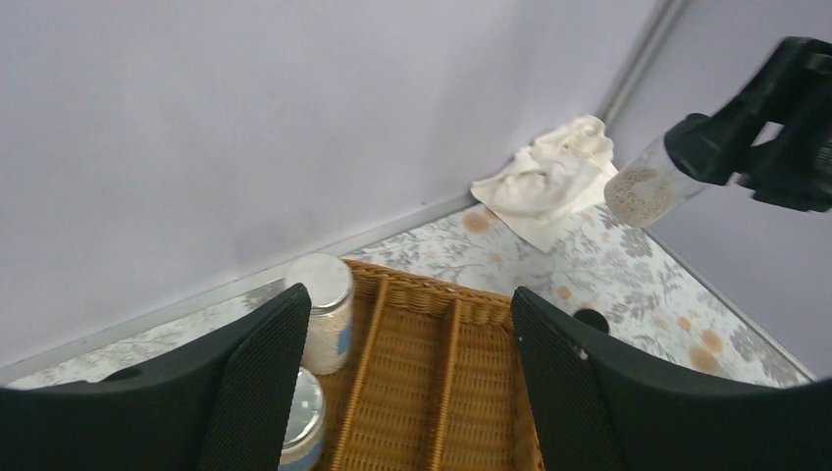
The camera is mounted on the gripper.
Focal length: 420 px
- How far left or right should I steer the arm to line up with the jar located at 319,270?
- 8.3 cm left
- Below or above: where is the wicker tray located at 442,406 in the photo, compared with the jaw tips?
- below
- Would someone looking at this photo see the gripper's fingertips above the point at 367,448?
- yes
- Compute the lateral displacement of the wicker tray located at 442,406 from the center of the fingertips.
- 2.6 cm right
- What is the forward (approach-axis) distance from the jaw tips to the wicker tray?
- 5.6 cm
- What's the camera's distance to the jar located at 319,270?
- 36.3 cm
